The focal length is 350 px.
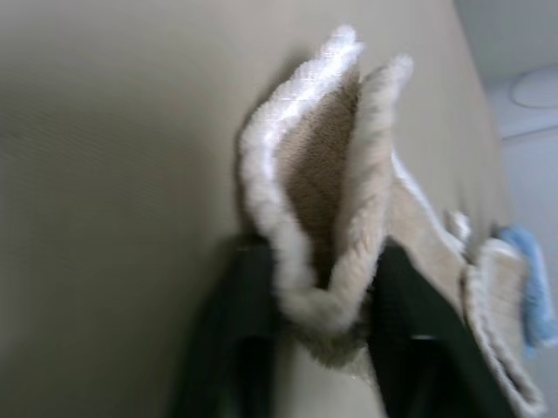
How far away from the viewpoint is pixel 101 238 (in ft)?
0.22

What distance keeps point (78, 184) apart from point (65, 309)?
23 mm

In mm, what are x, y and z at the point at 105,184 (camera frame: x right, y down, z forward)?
(-34, -5, 68)

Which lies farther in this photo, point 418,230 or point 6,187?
point 418,230

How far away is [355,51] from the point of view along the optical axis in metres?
0.11

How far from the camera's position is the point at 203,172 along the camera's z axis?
85 mm

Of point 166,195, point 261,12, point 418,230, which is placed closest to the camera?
point 166,195

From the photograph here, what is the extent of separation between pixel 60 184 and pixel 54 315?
2.3cm

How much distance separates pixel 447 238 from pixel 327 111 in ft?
0.48

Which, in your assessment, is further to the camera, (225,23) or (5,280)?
(225,23)

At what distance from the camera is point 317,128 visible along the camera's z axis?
101 mm

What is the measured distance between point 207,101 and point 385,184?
0.05 m

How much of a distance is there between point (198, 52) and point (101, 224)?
0.05m

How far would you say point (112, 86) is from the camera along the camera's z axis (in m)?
0.07

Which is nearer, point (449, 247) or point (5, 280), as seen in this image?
point (5, 280)

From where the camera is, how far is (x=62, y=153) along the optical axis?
0.06 m

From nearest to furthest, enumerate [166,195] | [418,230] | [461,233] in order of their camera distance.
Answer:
[166,195]
[418,230]
[461,233]

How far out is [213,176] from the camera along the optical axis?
0.286 ft

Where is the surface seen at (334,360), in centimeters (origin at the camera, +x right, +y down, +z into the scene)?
(1.3, 3.4, 7.8)

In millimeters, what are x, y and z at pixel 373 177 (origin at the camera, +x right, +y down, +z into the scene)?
(23, -8, 83)

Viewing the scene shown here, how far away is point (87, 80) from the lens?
0.224 feet

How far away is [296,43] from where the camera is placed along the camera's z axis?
127 millimetres

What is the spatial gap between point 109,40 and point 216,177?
0.04m
